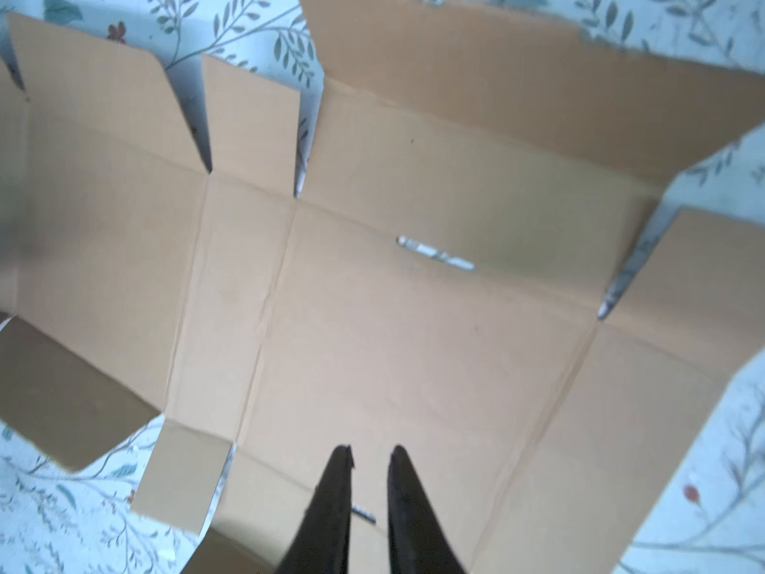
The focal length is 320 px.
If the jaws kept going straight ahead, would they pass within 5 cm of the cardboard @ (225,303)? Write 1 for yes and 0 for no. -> 0
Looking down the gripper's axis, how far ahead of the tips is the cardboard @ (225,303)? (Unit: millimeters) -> 105 mm
